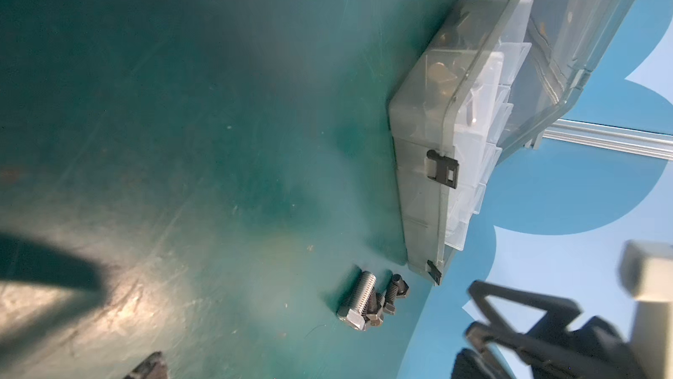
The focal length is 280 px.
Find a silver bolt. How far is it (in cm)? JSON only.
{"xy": [351, 310], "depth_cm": 25.5}
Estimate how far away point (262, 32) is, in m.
0.110
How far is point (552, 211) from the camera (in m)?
0.640
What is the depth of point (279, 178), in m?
0.145
